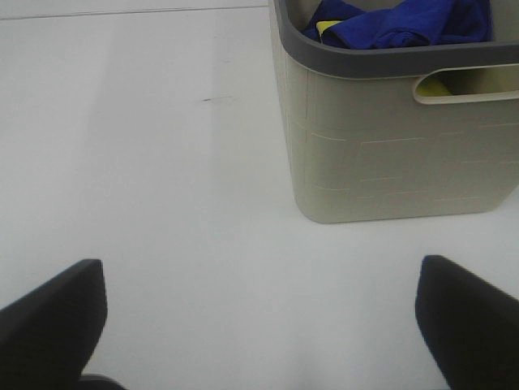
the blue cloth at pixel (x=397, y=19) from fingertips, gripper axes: right 0.148 m, up 0.077 m, forward 0.343 m
